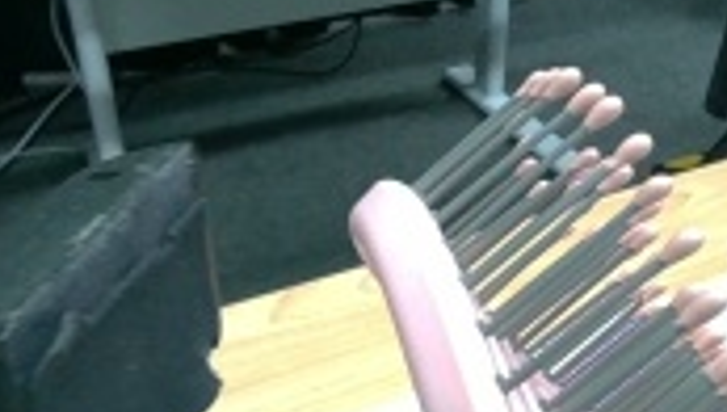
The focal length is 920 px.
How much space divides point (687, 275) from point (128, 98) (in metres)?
1.751

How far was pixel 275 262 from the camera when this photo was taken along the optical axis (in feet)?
4.990

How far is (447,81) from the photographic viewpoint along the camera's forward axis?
201.7 cm

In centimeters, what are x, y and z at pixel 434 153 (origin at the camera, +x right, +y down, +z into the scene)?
(14.5, -10.2, 179.4)

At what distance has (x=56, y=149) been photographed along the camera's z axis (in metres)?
1.870

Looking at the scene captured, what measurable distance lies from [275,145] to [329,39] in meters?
0.496

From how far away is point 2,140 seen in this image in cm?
189.8

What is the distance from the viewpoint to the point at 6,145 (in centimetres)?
187.5

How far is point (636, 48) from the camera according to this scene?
2.136 metres

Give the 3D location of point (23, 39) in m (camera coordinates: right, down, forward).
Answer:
(-0.640, -0.317, 1.890)

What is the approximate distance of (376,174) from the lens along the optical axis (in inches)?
68.52

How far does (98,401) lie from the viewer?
81 mm

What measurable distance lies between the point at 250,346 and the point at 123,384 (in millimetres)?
291

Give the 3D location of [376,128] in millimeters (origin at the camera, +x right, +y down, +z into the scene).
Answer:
(33, -157, 1885)

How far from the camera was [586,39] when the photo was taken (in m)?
2.184
